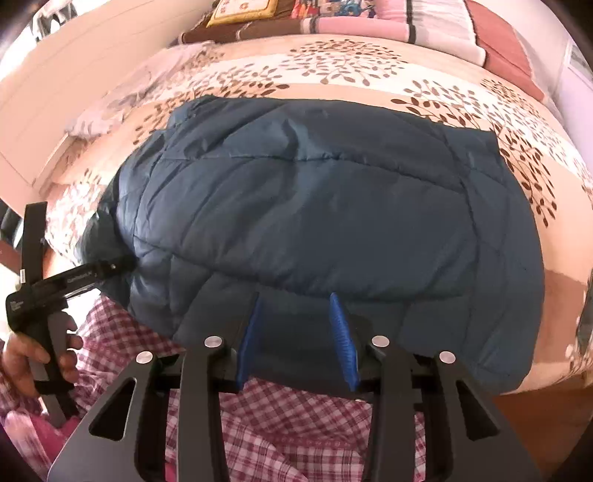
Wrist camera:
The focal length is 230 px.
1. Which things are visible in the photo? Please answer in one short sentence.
The photo shows a dark blue quilted item on a patterned bed, some pillows, checked fabric, and a hand holding a black device.
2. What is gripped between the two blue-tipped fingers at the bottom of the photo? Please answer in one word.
Nothing
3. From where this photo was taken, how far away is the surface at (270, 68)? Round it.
Roughly 46 centimetres
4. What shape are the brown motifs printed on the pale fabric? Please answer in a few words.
Small leaves on branching stems
